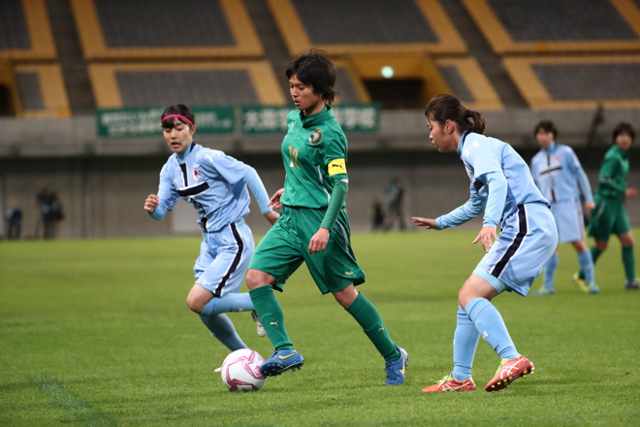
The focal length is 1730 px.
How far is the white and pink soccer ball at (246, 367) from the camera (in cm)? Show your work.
Endpoints: (221, 377), (266, 377)
True size ≈ 26.6 cm
Size in the image = 266 - 221 = 45 px
Depth = focal length × true size / size in the image = 1730 × 26.6 / 45 = 1022.6 cm
